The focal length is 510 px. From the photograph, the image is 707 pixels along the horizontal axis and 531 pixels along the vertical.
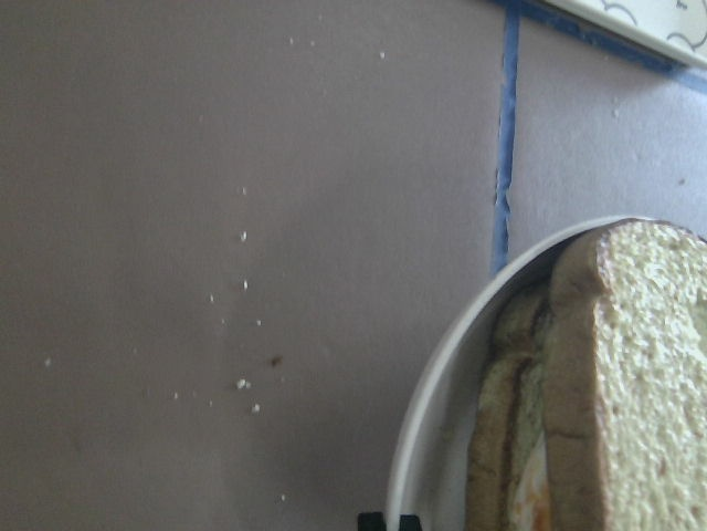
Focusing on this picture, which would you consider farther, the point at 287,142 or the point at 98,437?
the point at 287,142

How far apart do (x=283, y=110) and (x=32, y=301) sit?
0.399 feet

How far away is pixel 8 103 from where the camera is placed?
17.9 centimetres

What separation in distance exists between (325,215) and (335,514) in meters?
0.127

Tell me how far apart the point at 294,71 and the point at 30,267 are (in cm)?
13.0

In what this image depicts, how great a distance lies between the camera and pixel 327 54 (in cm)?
23.2

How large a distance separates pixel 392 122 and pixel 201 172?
0.306ft

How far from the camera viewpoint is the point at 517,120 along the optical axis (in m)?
0.276

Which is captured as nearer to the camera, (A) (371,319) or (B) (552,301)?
(B) (552,301)

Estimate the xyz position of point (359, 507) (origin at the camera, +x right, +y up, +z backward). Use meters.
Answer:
(0.002, -0.103, -0.221)

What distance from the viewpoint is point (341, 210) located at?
0.752ft

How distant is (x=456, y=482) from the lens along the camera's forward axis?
17.2cm

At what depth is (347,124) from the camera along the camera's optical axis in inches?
9.19

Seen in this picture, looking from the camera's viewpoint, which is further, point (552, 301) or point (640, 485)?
point (552, 301)

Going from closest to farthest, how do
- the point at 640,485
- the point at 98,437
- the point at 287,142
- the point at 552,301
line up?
the point at 640,485
the point at 552,301
the point at 98,437
the point at 287,142

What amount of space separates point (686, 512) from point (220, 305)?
0.165m

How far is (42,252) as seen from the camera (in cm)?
18.0

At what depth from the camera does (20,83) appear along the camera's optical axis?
0.181 meters

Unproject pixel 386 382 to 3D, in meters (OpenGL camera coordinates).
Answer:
(0.014, -0.051, -0.231)

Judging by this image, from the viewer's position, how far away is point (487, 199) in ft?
0.864

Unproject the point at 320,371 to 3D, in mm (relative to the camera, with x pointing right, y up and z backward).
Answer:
(-14, -44, -219)

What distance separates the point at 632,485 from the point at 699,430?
34 mm

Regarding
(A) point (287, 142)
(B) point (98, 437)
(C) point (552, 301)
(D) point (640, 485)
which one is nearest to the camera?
(D) point (640, 485)
